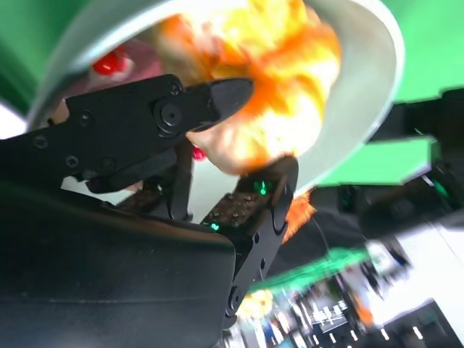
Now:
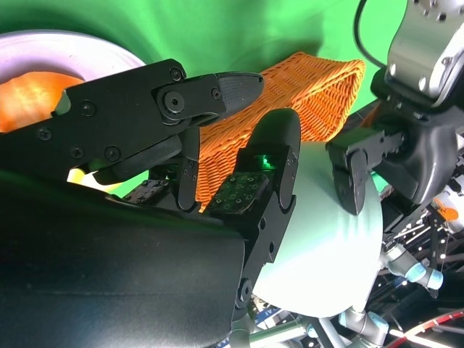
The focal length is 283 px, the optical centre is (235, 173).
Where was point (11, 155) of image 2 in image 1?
on the gripper
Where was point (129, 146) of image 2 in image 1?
on the gripper
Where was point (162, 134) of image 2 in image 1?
on the gripper
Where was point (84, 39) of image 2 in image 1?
out of view
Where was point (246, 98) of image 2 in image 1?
on the gripper
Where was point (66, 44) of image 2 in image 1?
out of view
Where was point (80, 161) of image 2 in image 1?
on the gripper
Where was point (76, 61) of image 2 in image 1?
out of view
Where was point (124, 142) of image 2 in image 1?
on the gripper
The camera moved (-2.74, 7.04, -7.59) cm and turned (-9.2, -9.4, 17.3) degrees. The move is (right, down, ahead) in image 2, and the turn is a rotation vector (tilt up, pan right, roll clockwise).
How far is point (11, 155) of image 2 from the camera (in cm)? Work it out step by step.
Same point in image 1: it moves with the camera, so can't triangulate
Estimated depth ≈ 5.9 cm
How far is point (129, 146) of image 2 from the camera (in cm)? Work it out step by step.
Same point in image 1: it moves with the camera, so can't triangulate
Estimated depth ≈ 7.6 cm
